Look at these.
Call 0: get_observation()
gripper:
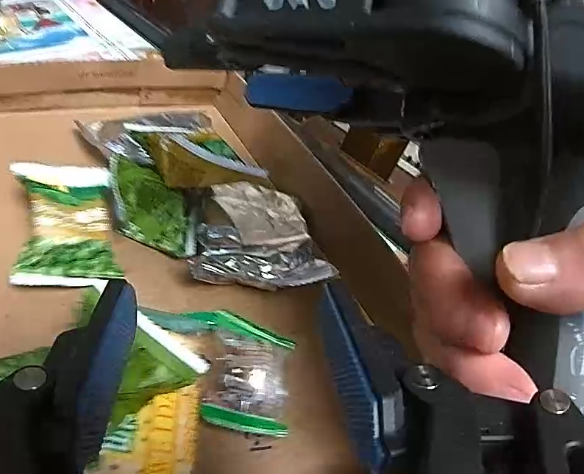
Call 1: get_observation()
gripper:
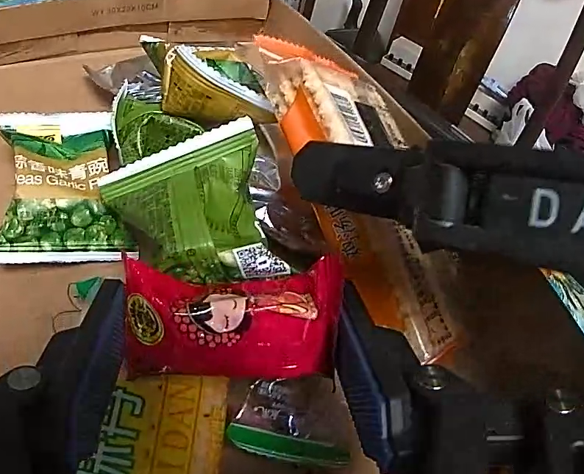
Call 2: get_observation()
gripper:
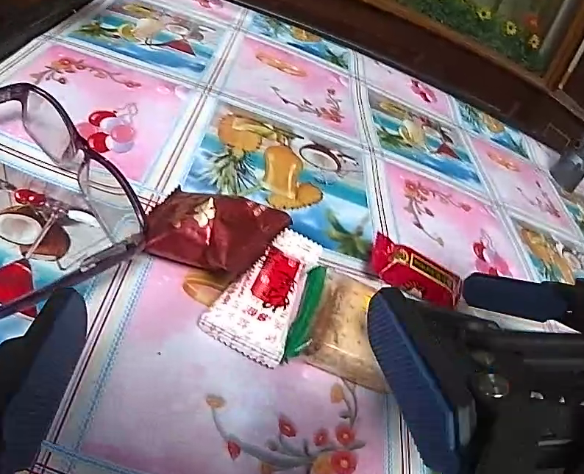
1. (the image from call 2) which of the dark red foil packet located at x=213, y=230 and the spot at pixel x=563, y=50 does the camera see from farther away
The spot at pixel x=563, y=50
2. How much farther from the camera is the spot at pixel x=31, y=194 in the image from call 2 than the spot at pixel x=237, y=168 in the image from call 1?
6.5 cm
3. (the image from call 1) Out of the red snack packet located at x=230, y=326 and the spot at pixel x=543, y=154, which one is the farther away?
The red snack packet located at x=230, y=326
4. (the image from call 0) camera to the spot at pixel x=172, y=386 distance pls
About 15.0 cm
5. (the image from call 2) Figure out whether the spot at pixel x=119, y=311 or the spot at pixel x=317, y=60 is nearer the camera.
The spot at pixel x=119, y=311
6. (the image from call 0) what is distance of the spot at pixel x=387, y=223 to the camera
About 33.5 cm
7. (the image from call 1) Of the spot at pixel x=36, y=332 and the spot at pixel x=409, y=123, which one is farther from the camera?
The spot at pixel x=409, y=123
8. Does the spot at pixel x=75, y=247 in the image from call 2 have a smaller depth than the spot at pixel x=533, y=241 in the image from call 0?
Nope
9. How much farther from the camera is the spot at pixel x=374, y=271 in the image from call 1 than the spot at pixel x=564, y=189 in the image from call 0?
2.9 cm
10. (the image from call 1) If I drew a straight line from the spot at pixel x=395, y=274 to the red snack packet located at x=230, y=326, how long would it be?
About 5.3 cm
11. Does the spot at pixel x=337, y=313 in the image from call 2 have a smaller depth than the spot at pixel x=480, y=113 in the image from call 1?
Yep
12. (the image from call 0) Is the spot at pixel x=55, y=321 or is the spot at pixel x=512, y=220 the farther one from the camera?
The spot at pixel x=55, y=321
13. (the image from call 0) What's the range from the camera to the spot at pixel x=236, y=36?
About 11.5 cm
